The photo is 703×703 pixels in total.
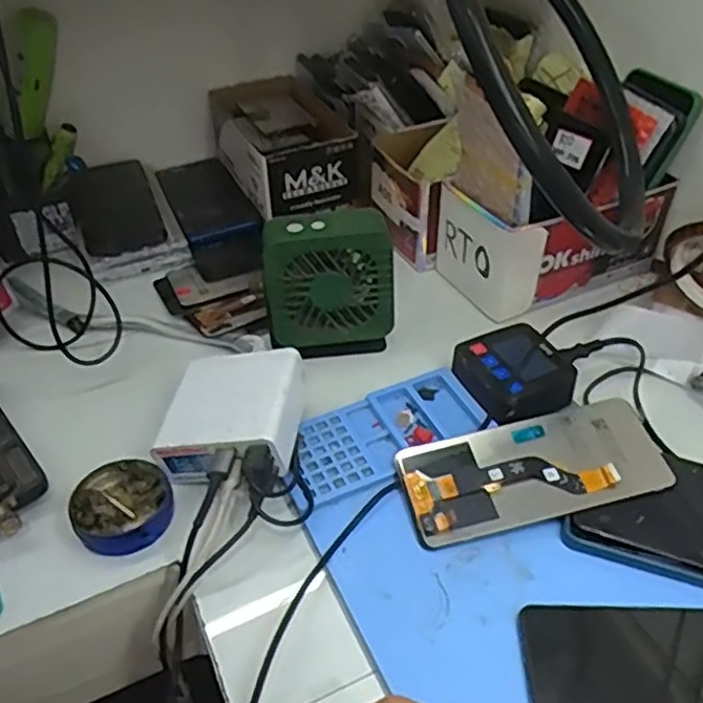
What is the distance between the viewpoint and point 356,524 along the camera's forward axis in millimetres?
431

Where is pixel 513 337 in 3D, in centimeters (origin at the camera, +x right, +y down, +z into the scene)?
(12.1, -1.1, 51.6)

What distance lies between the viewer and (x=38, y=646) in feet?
1.344

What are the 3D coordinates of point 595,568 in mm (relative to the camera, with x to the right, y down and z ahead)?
(144, 128, 410)

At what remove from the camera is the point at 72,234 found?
0.671 m

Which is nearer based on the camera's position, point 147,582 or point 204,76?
point 147,582

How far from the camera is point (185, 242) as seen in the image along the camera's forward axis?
649mm

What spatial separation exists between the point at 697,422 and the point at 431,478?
213 millimetres

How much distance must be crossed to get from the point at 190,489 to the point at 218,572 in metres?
0.066

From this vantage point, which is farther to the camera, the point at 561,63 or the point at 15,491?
the point at 561,63

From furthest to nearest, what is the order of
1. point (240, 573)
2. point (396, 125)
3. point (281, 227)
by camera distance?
point (396, 125), point (281, 227), point (240, 573)

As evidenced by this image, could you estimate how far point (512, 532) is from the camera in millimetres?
423

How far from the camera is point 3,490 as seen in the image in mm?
428

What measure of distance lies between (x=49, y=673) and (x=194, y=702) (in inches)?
4.06

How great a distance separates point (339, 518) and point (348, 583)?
1.76 inches

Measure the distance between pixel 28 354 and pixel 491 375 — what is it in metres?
0.365

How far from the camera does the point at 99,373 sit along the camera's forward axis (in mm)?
526

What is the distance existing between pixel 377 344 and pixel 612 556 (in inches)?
9.24

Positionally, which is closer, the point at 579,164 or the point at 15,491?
the point at 15,491

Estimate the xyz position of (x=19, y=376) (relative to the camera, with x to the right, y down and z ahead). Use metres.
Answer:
(-0.261, 0.019, 0.545)

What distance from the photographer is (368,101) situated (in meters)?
0.649

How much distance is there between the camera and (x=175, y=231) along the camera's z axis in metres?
0.652

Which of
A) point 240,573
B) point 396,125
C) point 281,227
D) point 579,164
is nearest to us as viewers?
point 240,573
